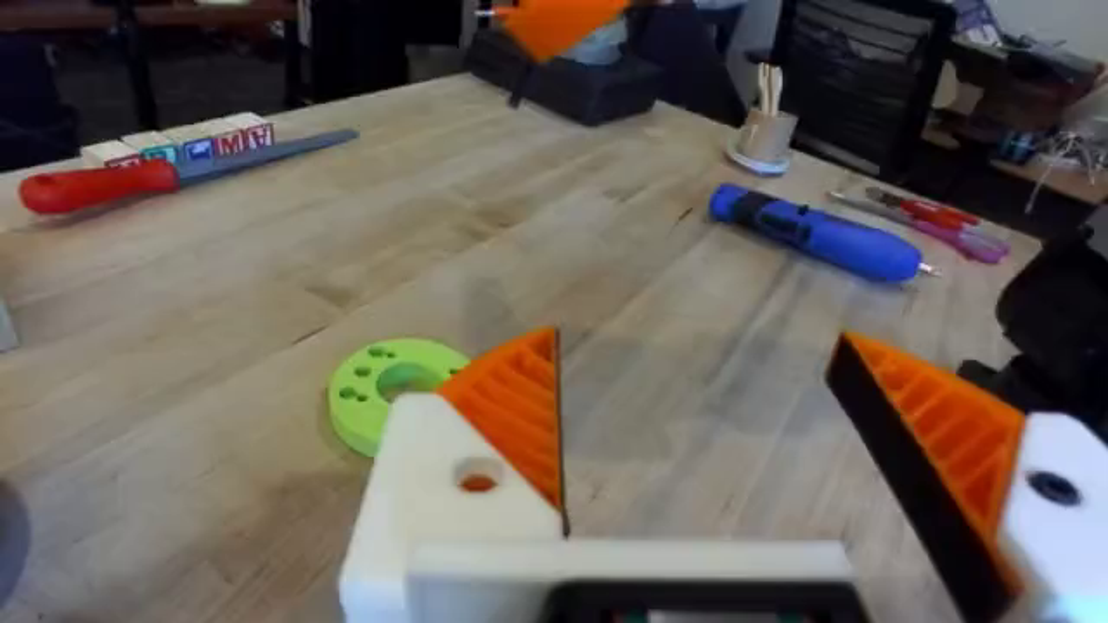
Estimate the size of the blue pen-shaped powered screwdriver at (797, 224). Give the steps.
Physical span ≈ 20.8 cm
Opposite edges: (715, 193), (919, 271)
Apparent span = √((919 − 715)² + (271 − 193)²) = 218 px
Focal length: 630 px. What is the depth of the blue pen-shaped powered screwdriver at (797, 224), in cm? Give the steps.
Distance = focal length × physical span ÷ apparent span = 630 × 20.8 ÷ 218 = 60.1 cm
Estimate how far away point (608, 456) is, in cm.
37.6
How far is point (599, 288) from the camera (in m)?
0.523
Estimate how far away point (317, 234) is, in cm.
51.1
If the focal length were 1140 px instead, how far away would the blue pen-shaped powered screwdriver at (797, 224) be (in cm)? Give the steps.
Distance = focal length × physical span ÷ apparent span = 1140 × 20.8 ÷ 218 = 108.8 cm
